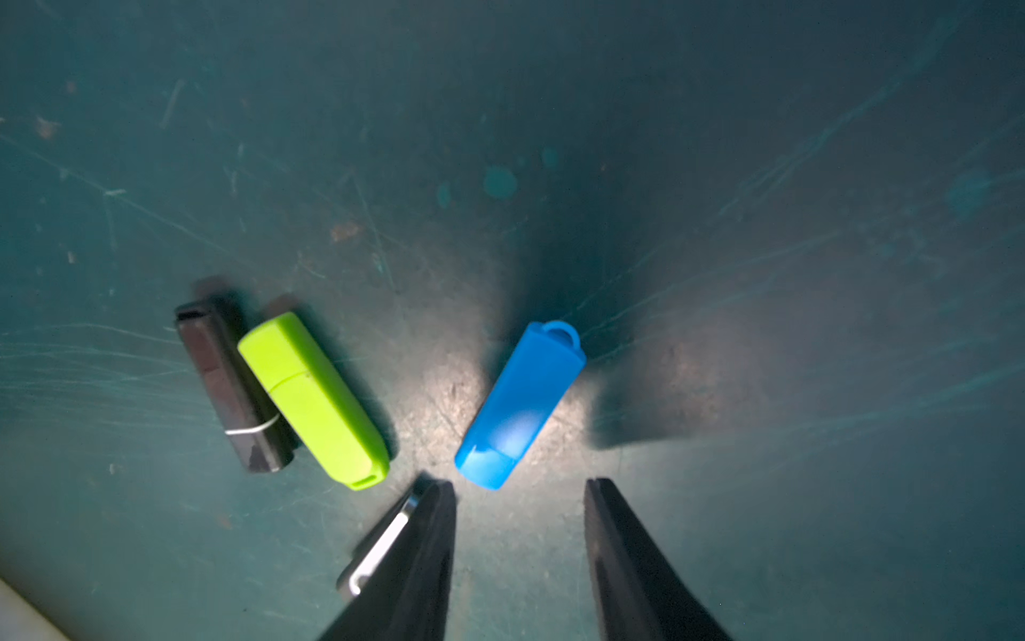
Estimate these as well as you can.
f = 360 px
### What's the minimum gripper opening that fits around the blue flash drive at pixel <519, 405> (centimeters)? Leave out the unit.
1.7

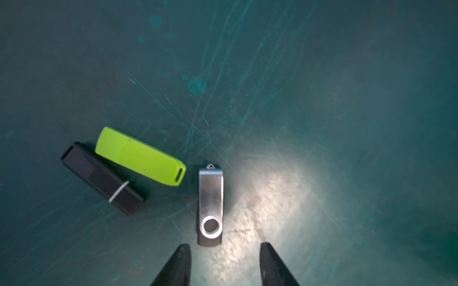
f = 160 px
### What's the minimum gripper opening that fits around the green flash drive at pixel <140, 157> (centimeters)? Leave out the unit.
1.9

